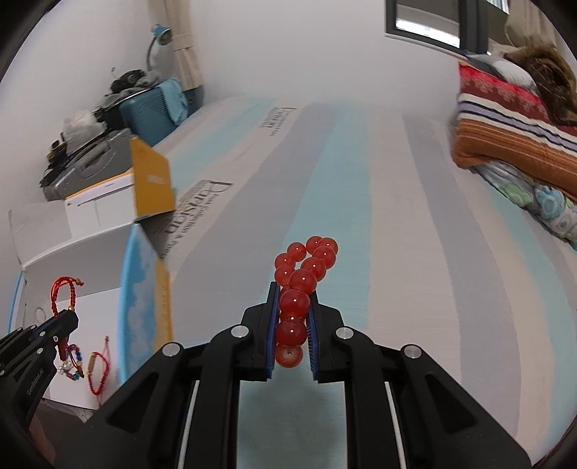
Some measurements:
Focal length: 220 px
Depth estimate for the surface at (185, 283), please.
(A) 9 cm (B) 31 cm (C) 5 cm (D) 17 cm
B
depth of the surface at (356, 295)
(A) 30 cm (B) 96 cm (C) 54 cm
A
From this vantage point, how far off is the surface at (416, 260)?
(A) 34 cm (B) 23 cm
A
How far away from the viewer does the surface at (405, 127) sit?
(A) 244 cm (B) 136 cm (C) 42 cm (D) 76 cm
D
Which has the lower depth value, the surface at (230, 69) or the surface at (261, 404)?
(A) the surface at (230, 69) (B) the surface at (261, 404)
B
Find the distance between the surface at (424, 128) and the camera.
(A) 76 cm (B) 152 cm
A
